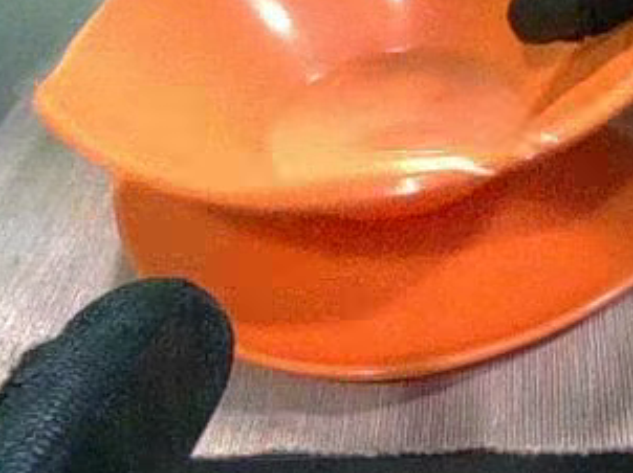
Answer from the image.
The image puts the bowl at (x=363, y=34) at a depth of 328mm.
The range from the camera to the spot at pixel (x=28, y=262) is 293mm.
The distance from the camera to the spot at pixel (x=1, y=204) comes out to 322mm.
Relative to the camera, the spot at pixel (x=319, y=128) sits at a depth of 301mm.
